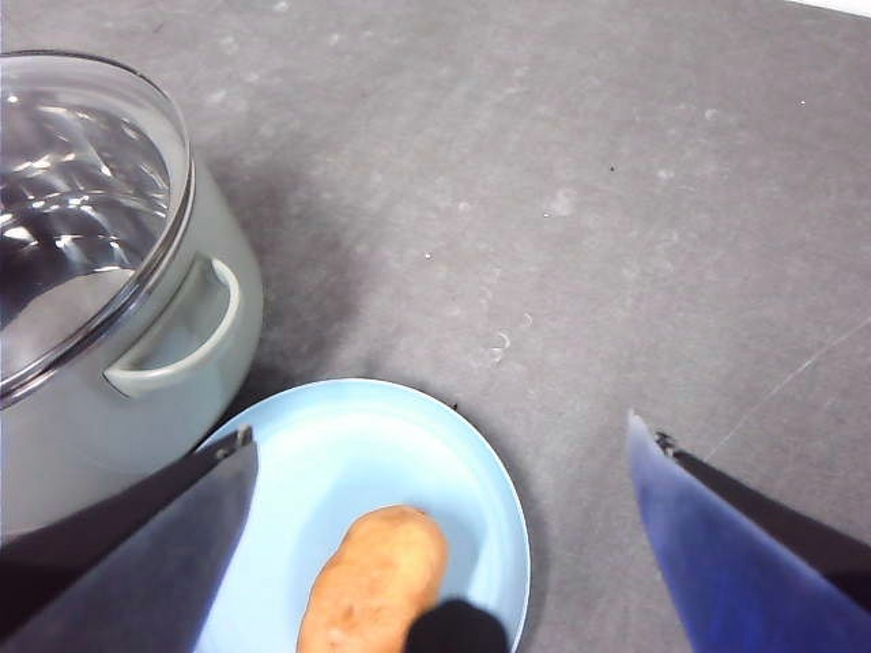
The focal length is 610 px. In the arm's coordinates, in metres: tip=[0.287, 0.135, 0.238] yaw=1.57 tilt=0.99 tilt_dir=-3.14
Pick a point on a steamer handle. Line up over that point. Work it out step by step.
Steamer handle: at (184, 333)
Going straight down, the gripper lands at: (439, 624)
Gap right in the picture ~ -0.125 m
Gap up in the picture ~ 0.110 m
Picture right, in the arm's axes = (cos(yaw), sin(yaw)) = (cos(1.57), sin(1.57)) = (0.001, 1.000)
Picture up, in the arm's axes = (-sin(yaw), cos(yaw)) = (-1.000, 0.001)
Move = gap right * picture right + gap up * picture up = -0.125 * (0.001, 1.000) + 0.110 * (-1.000, 0.001) = (-0.110, -0.125) m
New position = tip + move = (0.287, 0.135) + (-0.110, -0.125) = (0.177, 0.010) m
Distance to move = sqrt((-0.110)**2 + (-0.125)**2) = 0.167 m
Already lined up (within 0.02 m)? 0.167 >= 0.02, so no
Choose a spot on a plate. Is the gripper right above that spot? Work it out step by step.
Plate: at (339, 449)
Going straight down, the gripper lands at: (439, 624)
Gap right in the picture ~ -0.062 m
Gap up in the picture ~ 0.095 m
Picture right, in the arm's axes = (cos(yaw), sin(yaw)) = (cos(1.57), sin(1.57)) = (0.001, 1.000)
Picture up, in the arm's axes = (-sin(yaw), cos(yaw)) = (-1.000, 0.001)
Move = gap right * picture right + gap up * picture up = -0.062 * (0.001, 1.000) + 0.095 * (-1.000, 0.001) = (-0.095, -0.062) m
New position = tip + move = (0.287, 0.135) + (-0.095, -0.062) = (0.192, 0.073) m
Distance to move = sqrt((-0.095)**2 + (-0.062)**2) = 0.113 m
Lined up (within 0.02 m)? 0.113 >= 0.02, so no
